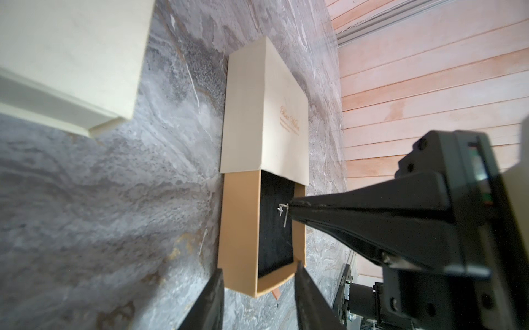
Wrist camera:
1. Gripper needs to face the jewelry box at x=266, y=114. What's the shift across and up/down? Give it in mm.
Shift it 4 millimetres right and 63 millimetres up.
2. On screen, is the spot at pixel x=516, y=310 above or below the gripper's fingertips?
The spot at pixel x=516, y=310 appears below the gripper's fingertips in the image.
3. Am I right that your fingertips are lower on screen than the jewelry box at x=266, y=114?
Yes.
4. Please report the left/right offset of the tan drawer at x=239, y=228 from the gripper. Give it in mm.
Looks like 13 millimetres left.
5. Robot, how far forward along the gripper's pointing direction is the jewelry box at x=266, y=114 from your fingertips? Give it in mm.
I'd say 58 millimetres.
